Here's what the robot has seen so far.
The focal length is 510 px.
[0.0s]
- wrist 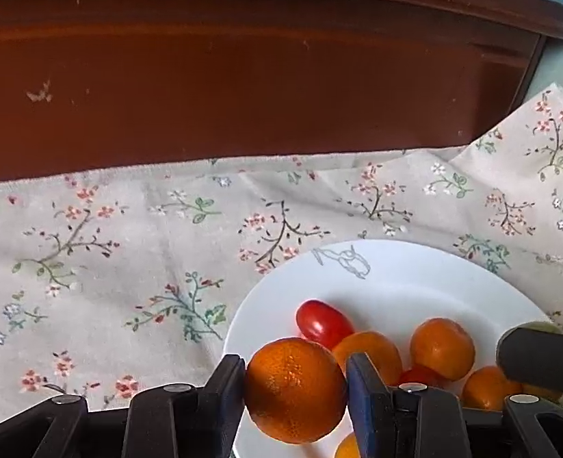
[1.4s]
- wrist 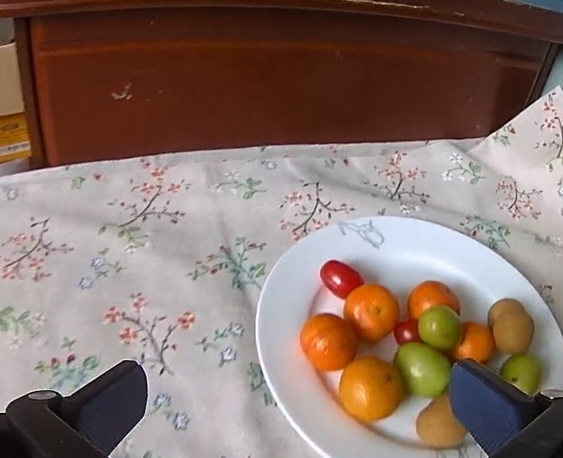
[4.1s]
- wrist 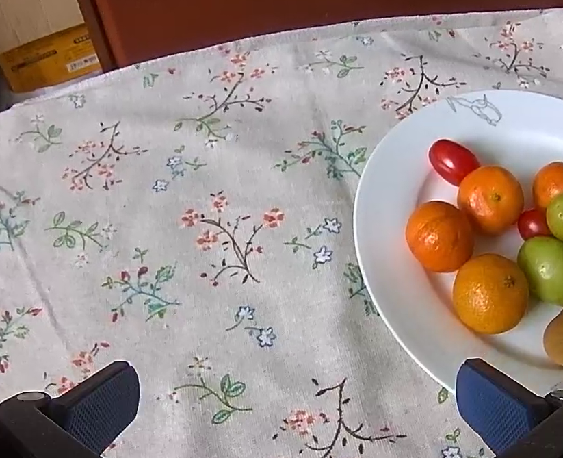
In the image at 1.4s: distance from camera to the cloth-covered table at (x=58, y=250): 322 mm
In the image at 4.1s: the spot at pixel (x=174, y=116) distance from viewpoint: 316 mm
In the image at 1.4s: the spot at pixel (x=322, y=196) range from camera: 379 mm
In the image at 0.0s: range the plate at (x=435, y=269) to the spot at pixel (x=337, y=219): 68 mm
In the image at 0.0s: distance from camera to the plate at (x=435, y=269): 296 mm
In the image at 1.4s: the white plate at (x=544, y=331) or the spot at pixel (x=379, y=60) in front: The white plate at (x=544, y=331)
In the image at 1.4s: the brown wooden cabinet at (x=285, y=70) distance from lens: 363 mm
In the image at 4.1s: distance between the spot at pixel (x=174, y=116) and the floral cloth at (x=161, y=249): 100 mm
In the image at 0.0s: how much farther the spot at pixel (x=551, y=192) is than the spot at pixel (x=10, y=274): 136 mm
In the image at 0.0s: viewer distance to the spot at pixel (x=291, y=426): 132 mm
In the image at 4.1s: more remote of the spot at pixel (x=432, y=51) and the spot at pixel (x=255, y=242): The spot at pixel (x=432, y=51)
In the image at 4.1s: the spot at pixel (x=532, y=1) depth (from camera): 335 mm
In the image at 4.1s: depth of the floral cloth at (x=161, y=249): 260 mm
